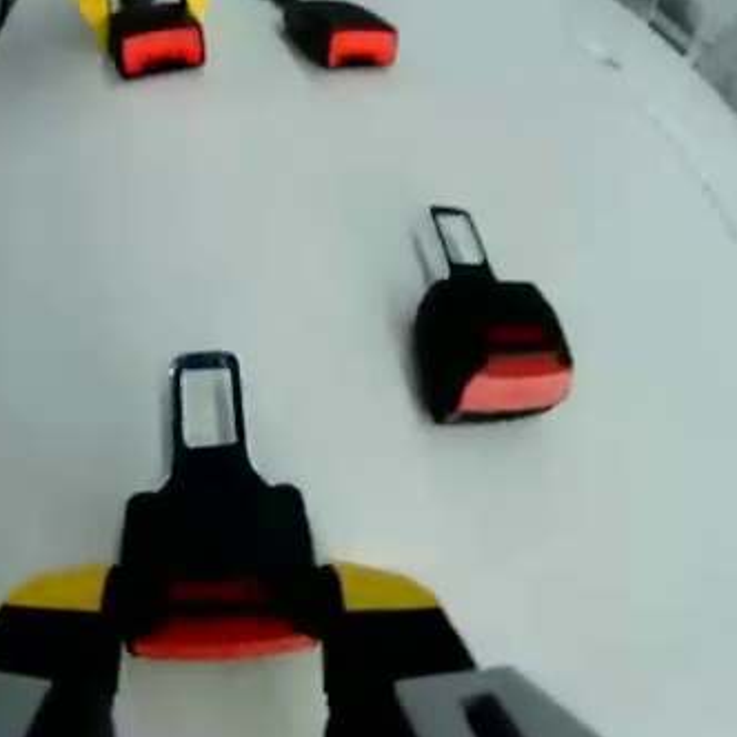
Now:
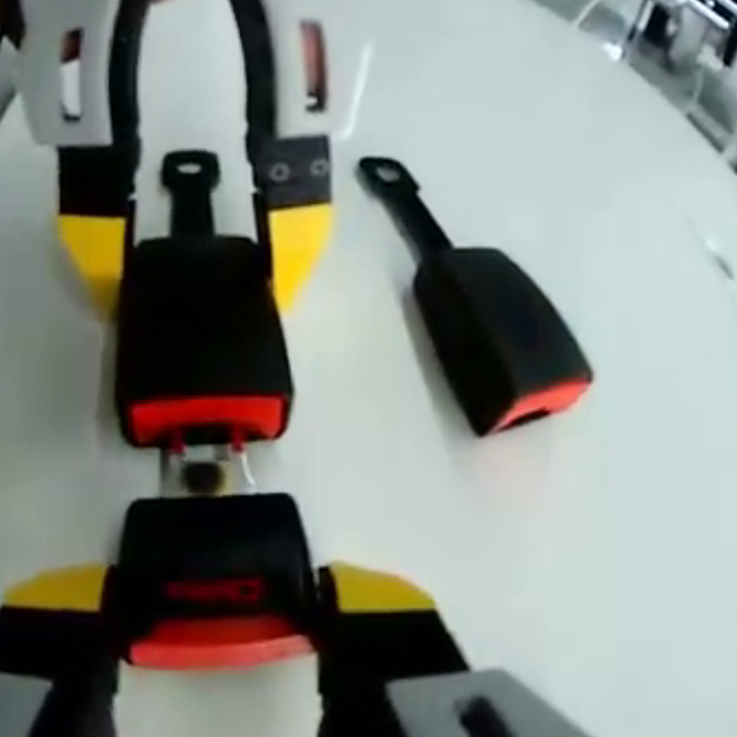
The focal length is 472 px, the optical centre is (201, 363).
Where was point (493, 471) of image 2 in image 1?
[345, 89]
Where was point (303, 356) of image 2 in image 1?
[214, 51]
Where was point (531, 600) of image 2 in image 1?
[391, 144]
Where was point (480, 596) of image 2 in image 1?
[345, 135]
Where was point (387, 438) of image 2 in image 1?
[267, 75]
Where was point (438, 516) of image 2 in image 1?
[305, 101]
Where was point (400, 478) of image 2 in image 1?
[277, 87]
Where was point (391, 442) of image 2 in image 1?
[270, 76]
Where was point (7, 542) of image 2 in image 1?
[41, 135]
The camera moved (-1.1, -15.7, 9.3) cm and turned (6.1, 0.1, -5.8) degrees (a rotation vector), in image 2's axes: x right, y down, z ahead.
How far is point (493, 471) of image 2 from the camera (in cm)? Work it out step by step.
Match in image 1: (345, 89)
Lens distortion: too large to triangulate
Depth by eye ≈ 14.2 cm
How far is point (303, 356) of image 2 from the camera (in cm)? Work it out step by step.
Match in image 1: (214, 51)
Lens distortion: too large to triangulate
Depth by eye ≈ 16.4 cm
